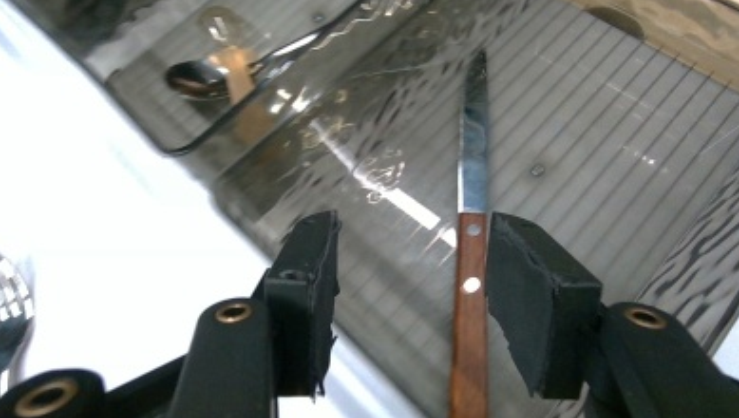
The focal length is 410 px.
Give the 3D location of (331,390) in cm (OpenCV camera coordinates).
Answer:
(-1.8, 8.5, 19.2)

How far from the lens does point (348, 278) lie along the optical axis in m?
0.210

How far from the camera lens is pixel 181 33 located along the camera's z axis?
0.922ft

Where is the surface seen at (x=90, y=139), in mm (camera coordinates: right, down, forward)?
(-174, -43, 257)

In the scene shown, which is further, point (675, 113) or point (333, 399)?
point (675, 113)

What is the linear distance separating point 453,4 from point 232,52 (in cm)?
13.3

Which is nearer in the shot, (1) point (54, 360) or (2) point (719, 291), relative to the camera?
(2) point (719, 291)

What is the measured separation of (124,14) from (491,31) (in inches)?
9.46

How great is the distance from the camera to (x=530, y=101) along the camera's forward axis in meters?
0.238

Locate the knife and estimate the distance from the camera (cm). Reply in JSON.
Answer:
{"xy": [470, 270], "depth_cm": 19.7}

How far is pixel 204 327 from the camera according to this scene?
6.4 cm

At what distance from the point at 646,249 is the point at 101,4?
1.155 feet

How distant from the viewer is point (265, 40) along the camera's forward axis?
0.273m

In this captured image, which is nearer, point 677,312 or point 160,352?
point 677,312

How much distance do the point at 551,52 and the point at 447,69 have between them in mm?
70

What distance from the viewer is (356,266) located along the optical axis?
21.1 centimetres

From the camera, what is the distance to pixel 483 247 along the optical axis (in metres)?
0.201

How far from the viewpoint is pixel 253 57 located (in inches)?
10.17
